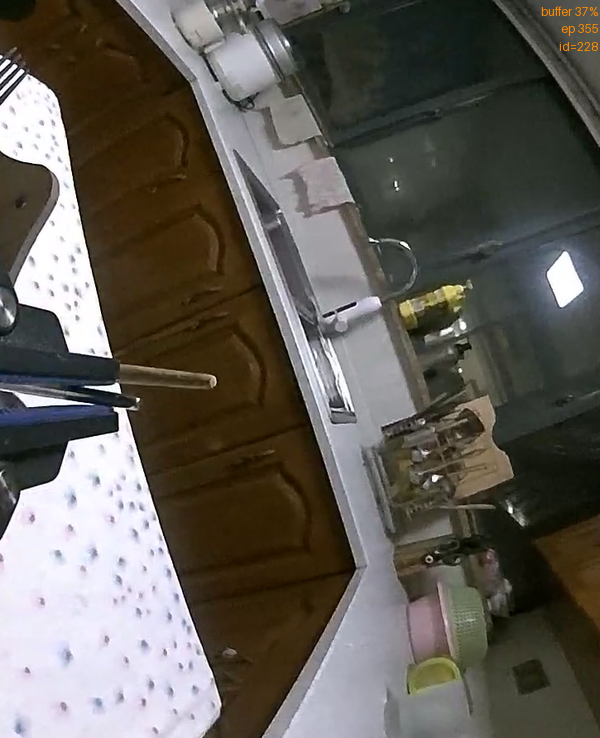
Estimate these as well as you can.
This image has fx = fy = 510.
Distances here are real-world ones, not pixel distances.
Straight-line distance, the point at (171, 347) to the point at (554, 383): 1.34 m.
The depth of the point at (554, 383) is 1.70 m.
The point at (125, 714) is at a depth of 0.31 m.
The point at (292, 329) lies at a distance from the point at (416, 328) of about 0.65 m.
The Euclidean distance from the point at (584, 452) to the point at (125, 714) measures 1.78 m.
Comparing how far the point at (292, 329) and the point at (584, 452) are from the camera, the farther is the point at (584, 452).
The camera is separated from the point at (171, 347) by 1.26 m.
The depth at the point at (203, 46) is 1.47 m.
